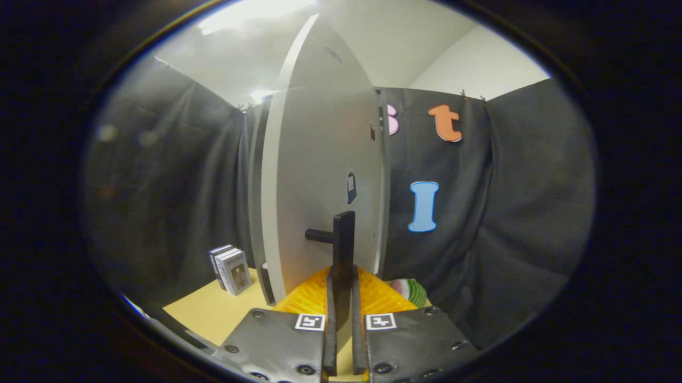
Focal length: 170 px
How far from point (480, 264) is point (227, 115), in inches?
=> about 74.5 in
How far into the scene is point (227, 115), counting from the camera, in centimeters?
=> about 79.4 cm
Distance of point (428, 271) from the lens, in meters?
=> about 0.894 m
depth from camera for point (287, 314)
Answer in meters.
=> about 0.066 m
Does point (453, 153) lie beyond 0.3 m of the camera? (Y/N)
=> Y
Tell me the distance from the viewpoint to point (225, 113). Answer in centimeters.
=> about 77.1 cm
